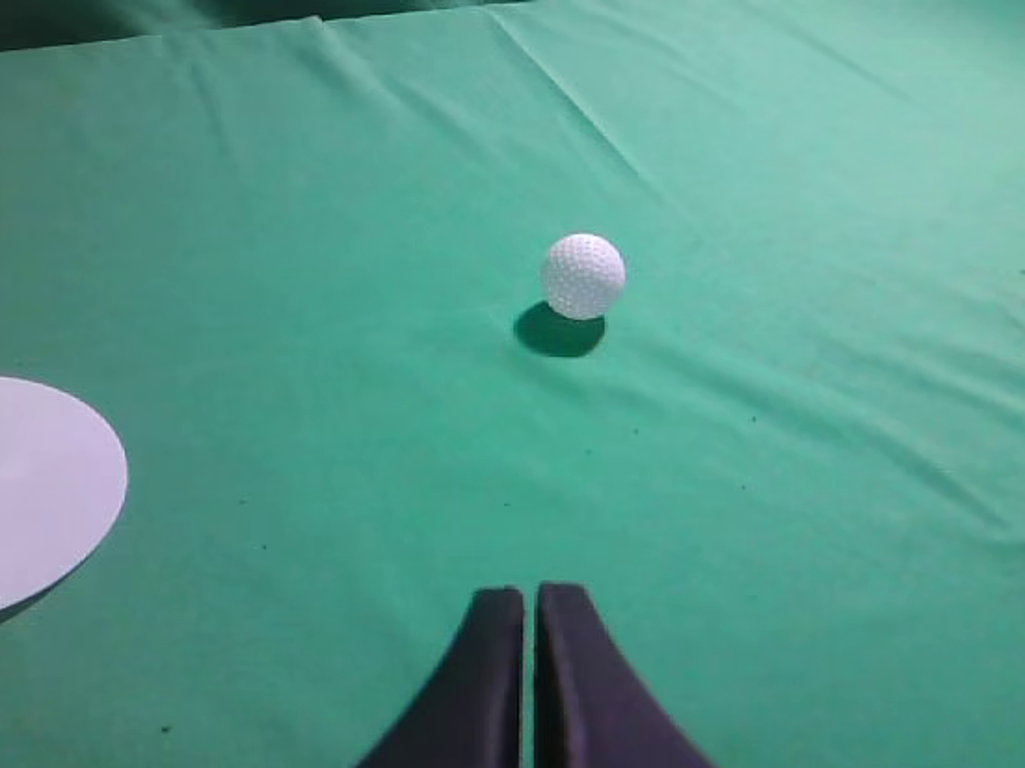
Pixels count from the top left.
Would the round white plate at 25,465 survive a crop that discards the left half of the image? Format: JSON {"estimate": "no"}
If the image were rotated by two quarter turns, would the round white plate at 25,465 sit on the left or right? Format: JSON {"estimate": "right"}
